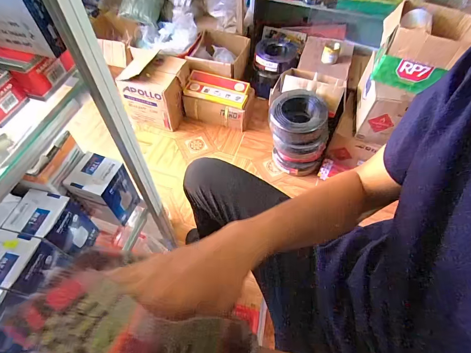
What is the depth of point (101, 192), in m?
0.577
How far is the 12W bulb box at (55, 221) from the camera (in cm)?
56.8
